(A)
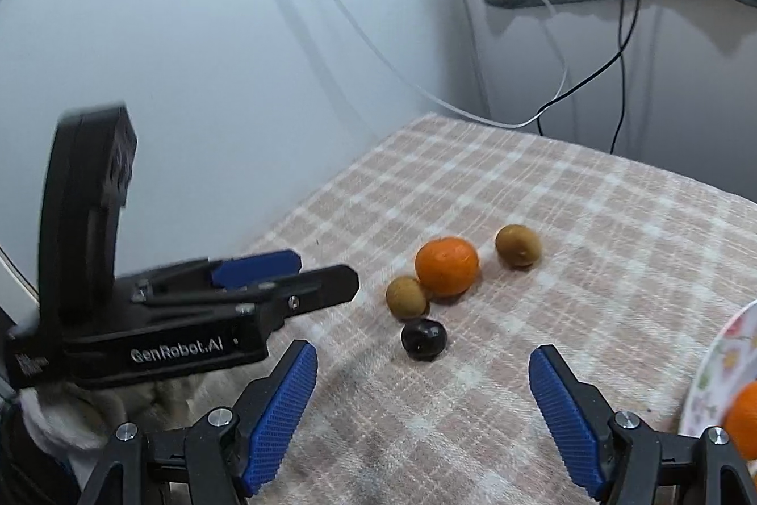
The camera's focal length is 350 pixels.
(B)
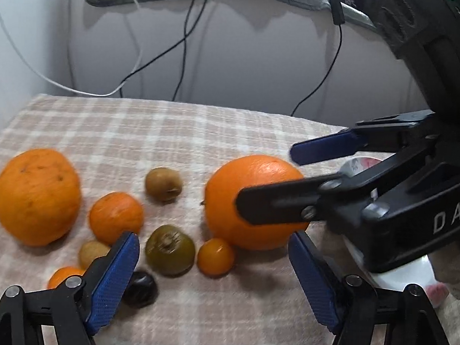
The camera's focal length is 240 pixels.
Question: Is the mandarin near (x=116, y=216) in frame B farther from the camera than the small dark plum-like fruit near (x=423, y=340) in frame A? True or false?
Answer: false

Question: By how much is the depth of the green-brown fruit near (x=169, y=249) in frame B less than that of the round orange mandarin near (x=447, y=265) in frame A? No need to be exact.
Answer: 7 centimetres

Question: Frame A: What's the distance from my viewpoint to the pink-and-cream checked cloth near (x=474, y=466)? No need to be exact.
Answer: ~14 centimetres

